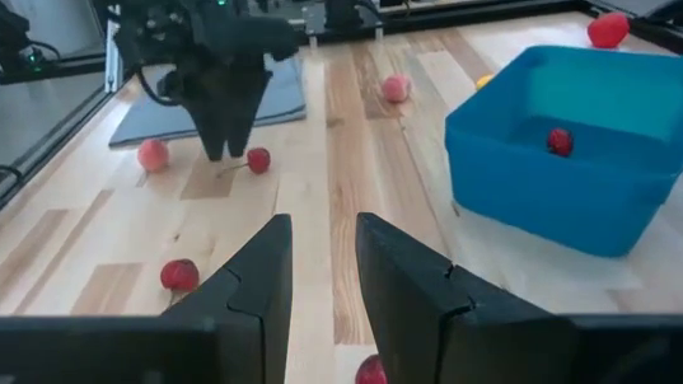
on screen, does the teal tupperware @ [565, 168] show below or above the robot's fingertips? above
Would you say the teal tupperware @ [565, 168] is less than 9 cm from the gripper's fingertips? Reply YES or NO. NO
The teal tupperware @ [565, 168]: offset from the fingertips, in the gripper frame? 14.9 cm right, 3.2 cm down, 12.0 cm forward
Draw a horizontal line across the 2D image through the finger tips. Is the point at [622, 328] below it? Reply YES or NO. YES
